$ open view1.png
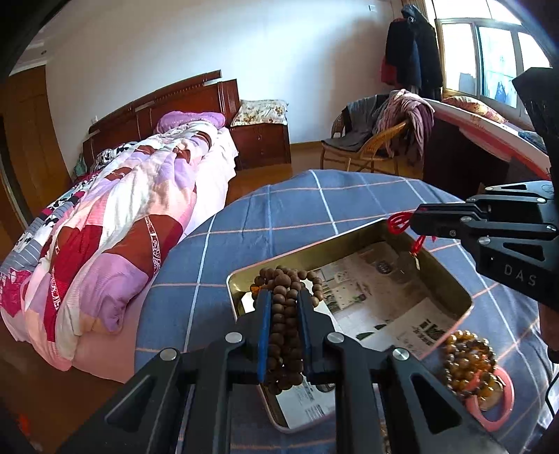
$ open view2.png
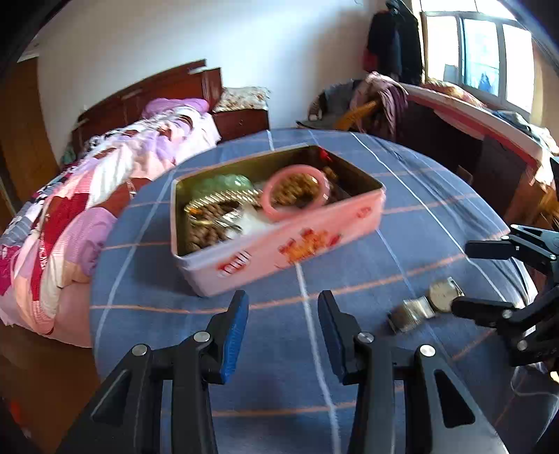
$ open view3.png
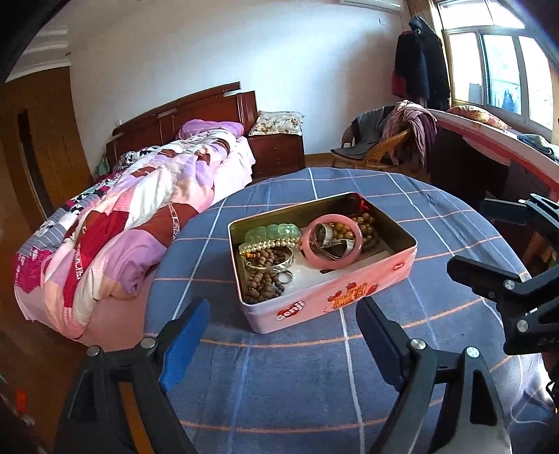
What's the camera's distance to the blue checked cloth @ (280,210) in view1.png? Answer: 0.332m
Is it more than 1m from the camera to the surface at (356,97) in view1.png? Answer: yes
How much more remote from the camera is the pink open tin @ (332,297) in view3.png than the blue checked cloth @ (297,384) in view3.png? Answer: 0.045m
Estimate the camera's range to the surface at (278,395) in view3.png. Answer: 0.141m
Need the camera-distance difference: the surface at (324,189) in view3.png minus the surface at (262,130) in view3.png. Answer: -1.439m
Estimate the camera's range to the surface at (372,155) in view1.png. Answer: 0.972m
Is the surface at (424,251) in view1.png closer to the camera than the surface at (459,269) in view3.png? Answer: no
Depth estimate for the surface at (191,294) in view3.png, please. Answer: 0.239m
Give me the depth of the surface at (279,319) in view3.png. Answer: 0.190m
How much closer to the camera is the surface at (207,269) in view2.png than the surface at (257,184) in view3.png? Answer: 0.310m
